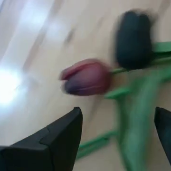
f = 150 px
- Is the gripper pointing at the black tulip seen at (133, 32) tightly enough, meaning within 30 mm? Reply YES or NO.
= NO.
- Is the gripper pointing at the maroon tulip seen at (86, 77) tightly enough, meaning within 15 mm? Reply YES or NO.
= NO.
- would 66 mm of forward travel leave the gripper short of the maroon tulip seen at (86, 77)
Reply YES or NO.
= NO.
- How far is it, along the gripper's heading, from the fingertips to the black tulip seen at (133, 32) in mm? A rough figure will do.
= 20
